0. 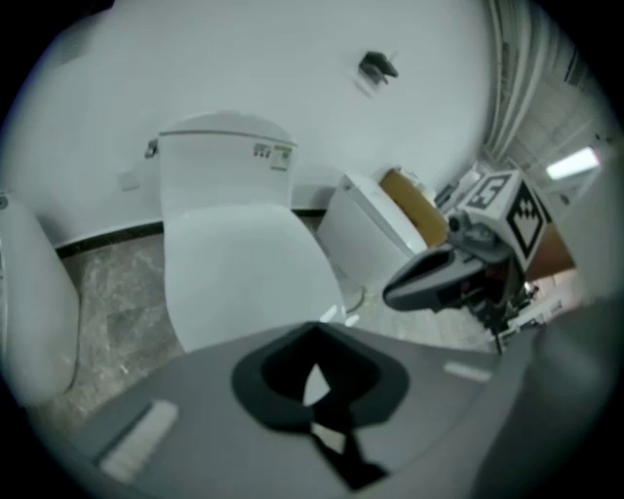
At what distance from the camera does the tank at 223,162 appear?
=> 30.0 centimeters.
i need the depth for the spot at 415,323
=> 108.0 centimeters.
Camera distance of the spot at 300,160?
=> 74.3 centimeters.
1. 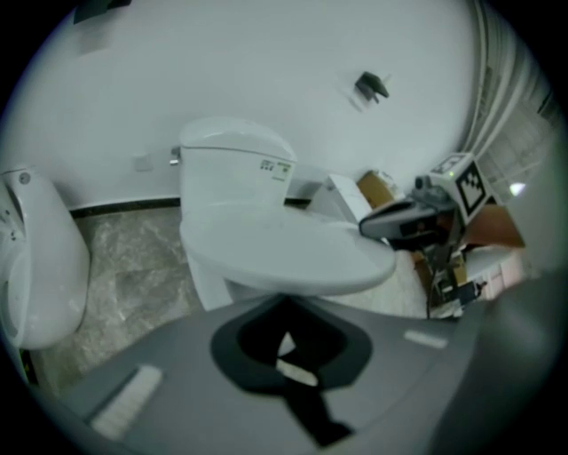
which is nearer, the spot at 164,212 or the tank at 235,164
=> The tank at 235,164.
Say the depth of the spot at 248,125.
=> 33.0 centimeters.
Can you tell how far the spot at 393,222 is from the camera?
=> 14.5 centimeters.
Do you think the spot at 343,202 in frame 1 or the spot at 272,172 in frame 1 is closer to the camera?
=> The spot at 272,172 in frame 1.
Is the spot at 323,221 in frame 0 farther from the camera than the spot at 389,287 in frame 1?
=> Nope.
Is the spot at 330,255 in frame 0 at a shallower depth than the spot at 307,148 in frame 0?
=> Nope.
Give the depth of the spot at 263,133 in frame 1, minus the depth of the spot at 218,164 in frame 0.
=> 4.5 centimeters.
